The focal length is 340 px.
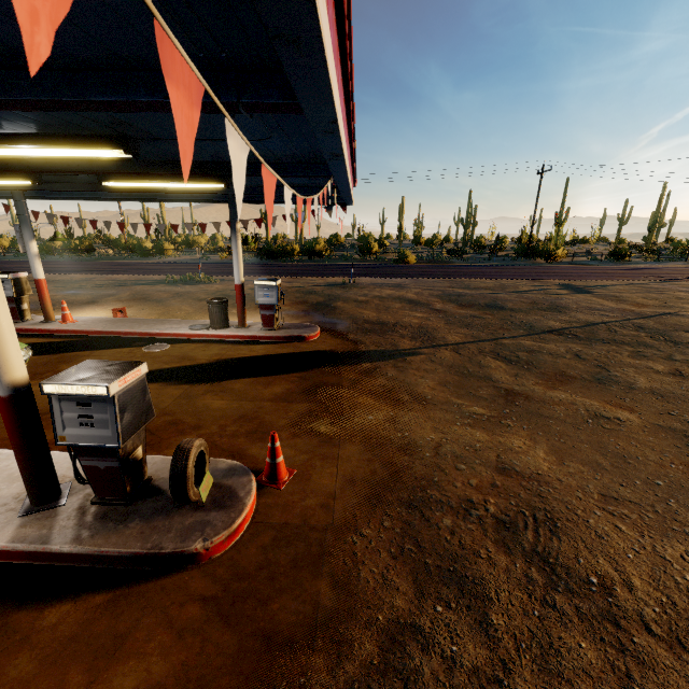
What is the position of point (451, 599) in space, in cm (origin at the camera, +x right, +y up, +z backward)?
(99, -234, -317)

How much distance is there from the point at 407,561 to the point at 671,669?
82.5 inches

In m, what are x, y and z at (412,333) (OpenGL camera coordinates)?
(2.21, 0.37, -11.14)

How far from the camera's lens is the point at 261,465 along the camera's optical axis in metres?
4.88

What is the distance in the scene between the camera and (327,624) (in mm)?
2979

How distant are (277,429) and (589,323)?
11512mm

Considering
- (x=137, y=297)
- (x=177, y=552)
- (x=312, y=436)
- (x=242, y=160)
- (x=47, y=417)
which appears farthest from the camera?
(x=137, y=297)

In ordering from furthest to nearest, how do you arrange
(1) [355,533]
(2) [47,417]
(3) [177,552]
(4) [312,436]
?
(2) [47,417] > (4) [312,436] > (1) [355,533] > (3) [177,552]

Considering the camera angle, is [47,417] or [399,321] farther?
[399,321]

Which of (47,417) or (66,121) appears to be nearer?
(66,121)

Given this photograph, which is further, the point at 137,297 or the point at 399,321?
the point at 137,297

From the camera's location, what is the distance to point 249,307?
46.1ft

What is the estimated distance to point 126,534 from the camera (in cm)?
351

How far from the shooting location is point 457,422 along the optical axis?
6.12 metres

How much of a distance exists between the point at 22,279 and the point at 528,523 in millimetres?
14558

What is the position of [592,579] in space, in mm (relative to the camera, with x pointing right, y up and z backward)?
(2402, -2276, -3334)

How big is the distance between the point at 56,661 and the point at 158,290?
16697 millimetres

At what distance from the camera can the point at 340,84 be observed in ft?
10.6

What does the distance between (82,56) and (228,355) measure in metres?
7.14

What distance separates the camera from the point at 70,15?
1.94 m

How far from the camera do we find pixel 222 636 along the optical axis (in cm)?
283

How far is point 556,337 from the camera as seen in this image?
10656 mm

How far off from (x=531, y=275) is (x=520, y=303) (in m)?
8.98
